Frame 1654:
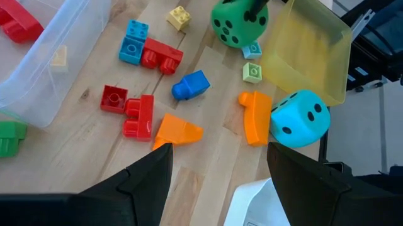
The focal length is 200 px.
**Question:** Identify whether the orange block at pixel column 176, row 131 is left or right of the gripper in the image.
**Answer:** left

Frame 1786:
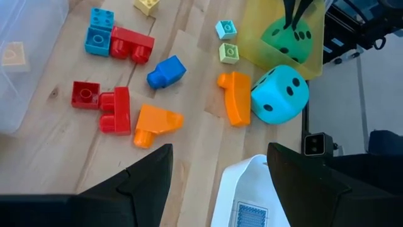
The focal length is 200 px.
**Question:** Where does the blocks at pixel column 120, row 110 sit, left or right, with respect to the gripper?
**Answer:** left

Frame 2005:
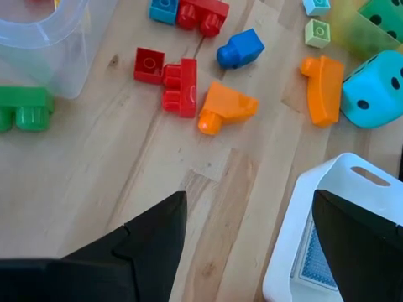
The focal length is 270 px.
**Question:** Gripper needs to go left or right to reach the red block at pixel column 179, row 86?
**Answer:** left

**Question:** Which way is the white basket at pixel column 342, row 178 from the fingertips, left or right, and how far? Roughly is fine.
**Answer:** right by 14 cm

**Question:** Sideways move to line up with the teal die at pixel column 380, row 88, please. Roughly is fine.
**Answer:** right by 19 cm

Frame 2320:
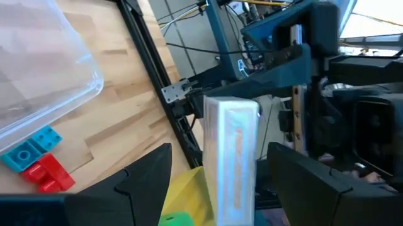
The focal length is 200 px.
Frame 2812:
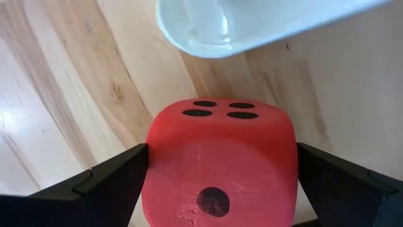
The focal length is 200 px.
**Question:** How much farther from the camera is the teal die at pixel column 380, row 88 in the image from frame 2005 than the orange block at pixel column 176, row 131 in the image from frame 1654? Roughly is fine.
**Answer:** 5 cm

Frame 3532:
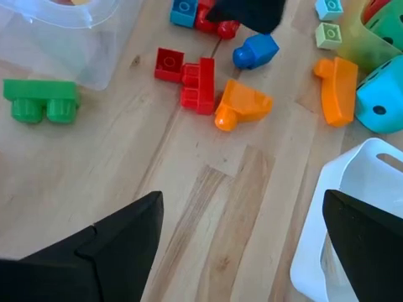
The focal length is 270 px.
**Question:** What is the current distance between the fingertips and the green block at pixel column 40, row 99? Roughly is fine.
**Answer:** 26 cm

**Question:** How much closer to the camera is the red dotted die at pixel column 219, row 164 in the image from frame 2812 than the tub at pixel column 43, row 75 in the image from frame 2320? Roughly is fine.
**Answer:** 27 cm

